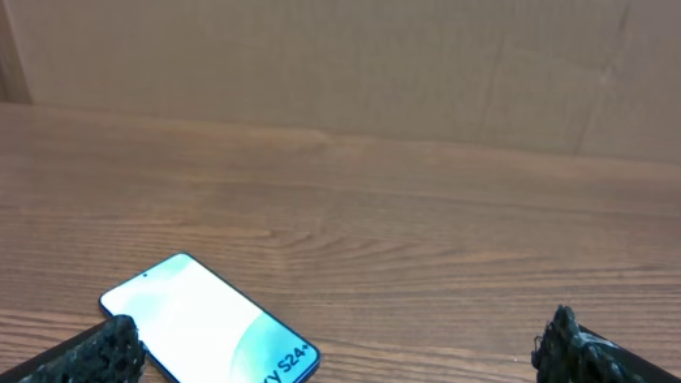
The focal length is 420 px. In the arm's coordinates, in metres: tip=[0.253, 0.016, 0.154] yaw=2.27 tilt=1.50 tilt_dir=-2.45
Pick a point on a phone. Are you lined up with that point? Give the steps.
Phone: at (236, 360)
Going straight down, the gripper lands: below the picture
Offset right in the picture ≈ -0.057 m
Offset up in the picture ≈ 0.112 m
Picture right, in the arm's axes = (cos(yaw), sin(yaw)) = (cos(2.27), sin(2.27)) = (-0.644, 0.765)
Picture up, in the arm's axes = (-sin(yaw), cos(yaw)) = (-0.765, -0.644)
Move = offset right · picture right + offset up · picture up = -0.057 · (-0.644, 0.765) + 0.112 · (-0.765, -0.644) = (-0.049, -0.116) m
New position = tip + move = (0.253, 0.016) + (-0.049, -0.116) = (0.204, -0.100) m
Length of the move = √((-0.049)² + (-0.116)²) = 0.126 m
Lined up (within 0.02 m)? 0.126 ≥ 0.02, so no
